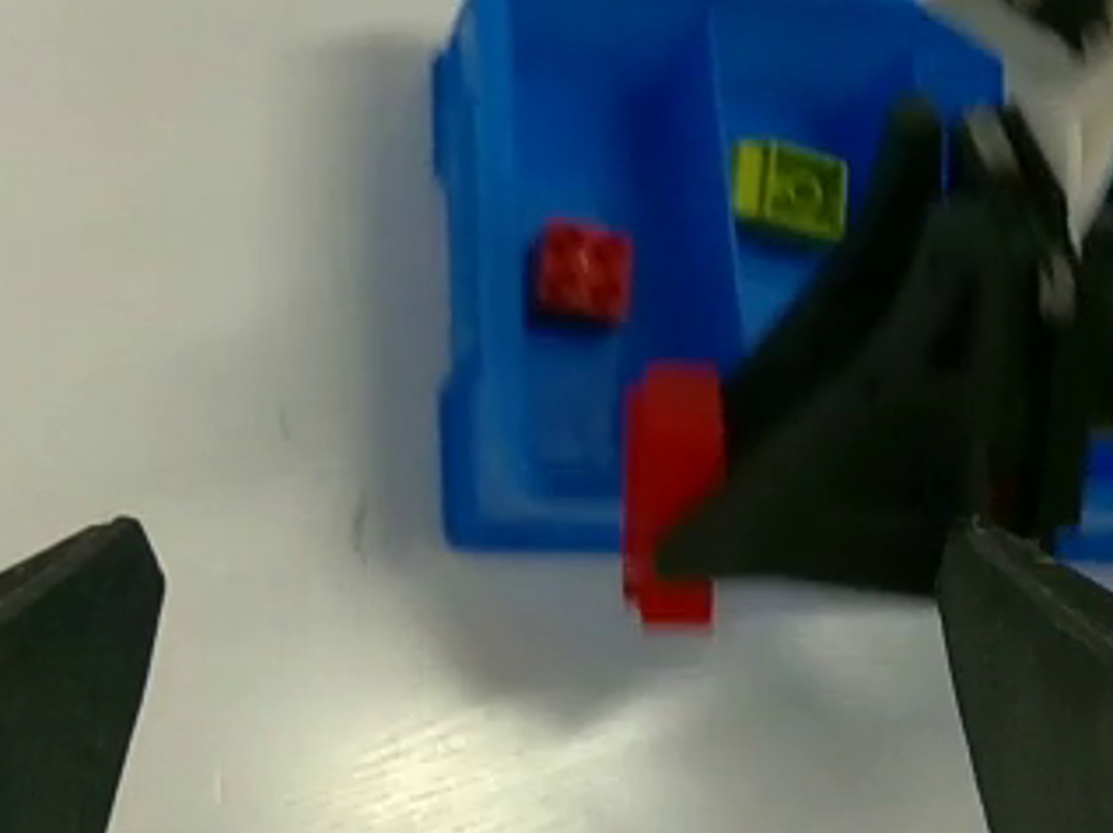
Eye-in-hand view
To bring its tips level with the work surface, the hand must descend 29 cm.
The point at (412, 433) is 0 cm above the work surface.
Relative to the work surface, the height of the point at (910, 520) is 15 cm.
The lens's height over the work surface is 43 cm.
